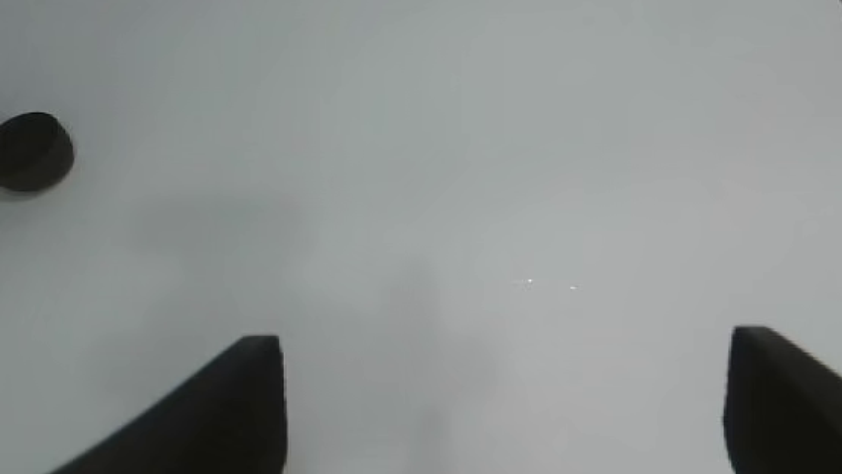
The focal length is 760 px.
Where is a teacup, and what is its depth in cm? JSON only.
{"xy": [29, 151], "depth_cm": 44.3}
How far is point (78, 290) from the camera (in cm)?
40.3
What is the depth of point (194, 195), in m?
0.434
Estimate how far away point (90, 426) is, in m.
0.360
